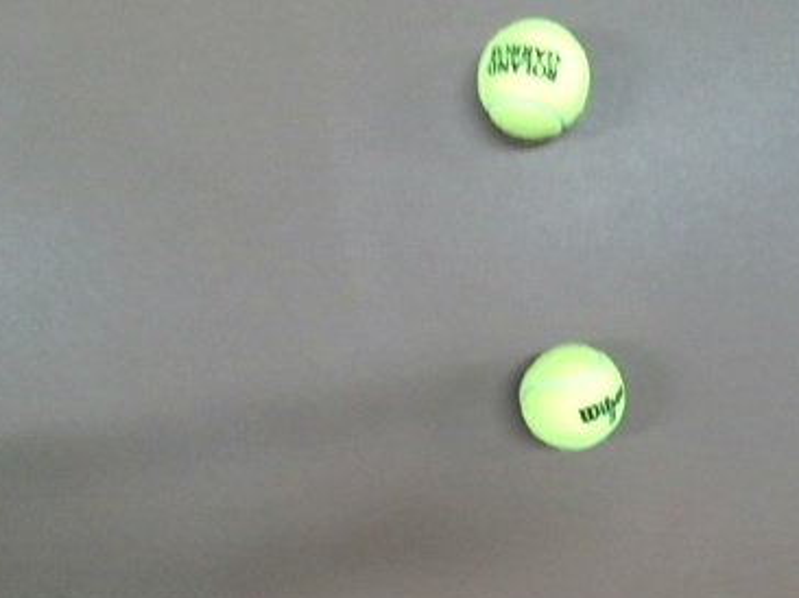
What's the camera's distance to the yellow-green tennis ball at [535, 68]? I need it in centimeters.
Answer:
48.3 cm
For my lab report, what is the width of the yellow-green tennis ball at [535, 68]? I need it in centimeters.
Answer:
6.4 cm
